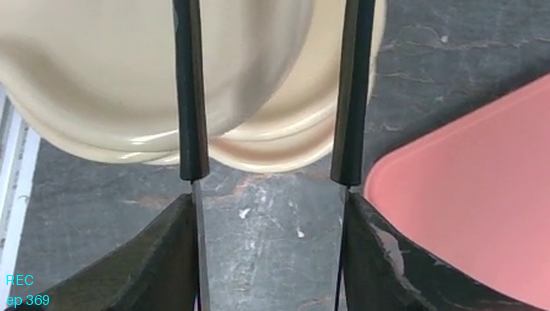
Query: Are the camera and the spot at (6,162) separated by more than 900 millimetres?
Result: No.
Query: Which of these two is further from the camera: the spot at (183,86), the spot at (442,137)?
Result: The spot at (442,137).
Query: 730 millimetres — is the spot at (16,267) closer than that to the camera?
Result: Yes.
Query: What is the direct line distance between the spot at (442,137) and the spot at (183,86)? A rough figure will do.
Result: Roughly 308 millimetres.
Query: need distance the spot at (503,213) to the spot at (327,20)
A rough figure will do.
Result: Roughly 220 millimetres.
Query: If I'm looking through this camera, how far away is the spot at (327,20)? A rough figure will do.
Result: Roughly 278 millimetres.
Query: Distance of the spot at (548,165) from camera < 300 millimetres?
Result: No.
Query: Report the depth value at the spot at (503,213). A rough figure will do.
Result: Roughly 398 millimetres.
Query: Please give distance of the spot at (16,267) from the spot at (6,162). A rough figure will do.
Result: Roughly 96 millimetres.
